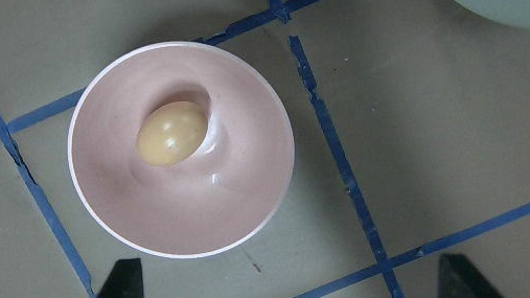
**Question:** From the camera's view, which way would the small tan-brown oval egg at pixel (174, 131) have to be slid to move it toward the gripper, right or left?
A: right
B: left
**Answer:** A

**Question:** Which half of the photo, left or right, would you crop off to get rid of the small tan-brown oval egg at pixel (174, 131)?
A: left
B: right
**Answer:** A

